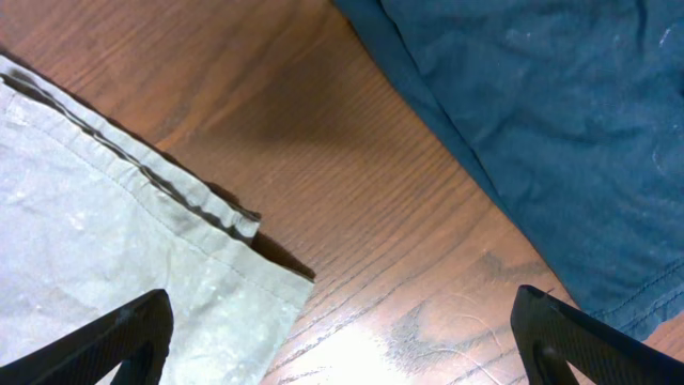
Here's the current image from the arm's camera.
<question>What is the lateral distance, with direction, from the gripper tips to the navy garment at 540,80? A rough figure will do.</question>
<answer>Approximately 5 inches right.</answer>
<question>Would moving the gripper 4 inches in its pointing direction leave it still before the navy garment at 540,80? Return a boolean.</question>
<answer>true</answer>
